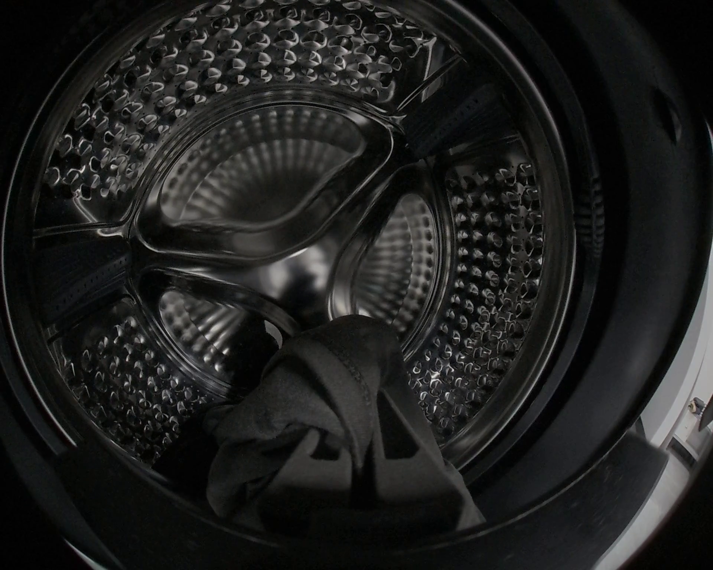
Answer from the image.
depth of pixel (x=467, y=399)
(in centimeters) 22.5
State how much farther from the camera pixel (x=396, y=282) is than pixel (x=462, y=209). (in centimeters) 6.5
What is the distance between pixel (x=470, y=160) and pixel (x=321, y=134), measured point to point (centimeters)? 20.6
